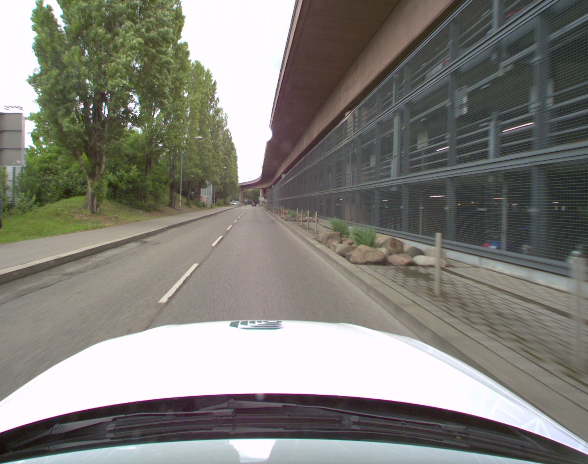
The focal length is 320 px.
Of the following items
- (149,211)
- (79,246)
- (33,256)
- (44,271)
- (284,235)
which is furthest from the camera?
(149,211)

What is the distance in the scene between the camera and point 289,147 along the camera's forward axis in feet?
168

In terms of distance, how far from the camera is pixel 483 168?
725cm

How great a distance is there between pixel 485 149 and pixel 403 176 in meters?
3.39

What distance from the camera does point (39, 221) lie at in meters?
14.3

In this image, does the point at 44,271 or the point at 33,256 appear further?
the point at 33,256

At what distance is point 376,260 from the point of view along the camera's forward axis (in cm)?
729

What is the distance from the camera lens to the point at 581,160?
5.50m

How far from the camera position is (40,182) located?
70.9 ft

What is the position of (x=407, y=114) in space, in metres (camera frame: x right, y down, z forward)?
(3.63, -3.81, 10.74)

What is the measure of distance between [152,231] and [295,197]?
27327 mm

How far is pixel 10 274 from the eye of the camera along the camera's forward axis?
5586 mm

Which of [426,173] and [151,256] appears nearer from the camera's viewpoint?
[151,256]

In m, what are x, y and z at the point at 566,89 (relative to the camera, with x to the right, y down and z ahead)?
(4.42, -2.34, 5.71)

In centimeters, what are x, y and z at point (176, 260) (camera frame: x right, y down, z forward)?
(-312, 73, 822)

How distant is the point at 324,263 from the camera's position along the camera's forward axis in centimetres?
816

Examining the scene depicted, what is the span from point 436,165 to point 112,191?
2395 centimetres

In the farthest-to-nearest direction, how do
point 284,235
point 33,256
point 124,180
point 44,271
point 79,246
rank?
point 124,180
point 284,235
point 79,246
point 33,256
point 44,271

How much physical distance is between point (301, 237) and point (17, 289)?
30.3 feet

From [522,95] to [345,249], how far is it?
456cm

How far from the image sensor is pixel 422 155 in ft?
32.6

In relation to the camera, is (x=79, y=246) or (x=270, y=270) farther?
(x=79, y=246)

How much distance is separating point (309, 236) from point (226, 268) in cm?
545
